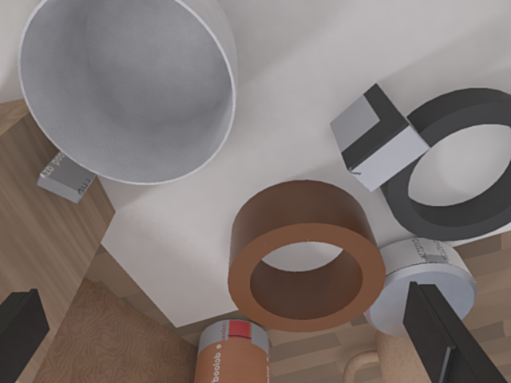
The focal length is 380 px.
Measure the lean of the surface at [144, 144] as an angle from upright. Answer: Approximately 2 degrees.
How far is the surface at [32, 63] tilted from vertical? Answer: Approximately 0 degrees.
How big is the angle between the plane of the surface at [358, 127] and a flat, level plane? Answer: Approximately 90 degrees.
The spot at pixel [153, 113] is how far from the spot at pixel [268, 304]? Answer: Approximately 156 millimetres.
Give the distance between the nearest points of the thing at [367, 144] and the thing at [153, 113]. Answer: Approximately 65 millimetres.
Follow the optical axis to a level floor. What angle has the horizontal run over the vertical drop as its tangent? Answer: Approximately 34 degrees.
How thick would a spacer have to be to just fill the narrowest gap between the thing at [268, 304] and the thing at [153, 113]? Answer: Approximately 68 millimetres.
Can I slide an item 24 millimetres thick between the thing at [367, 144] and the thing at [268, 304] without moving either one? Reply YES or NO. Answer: YES.
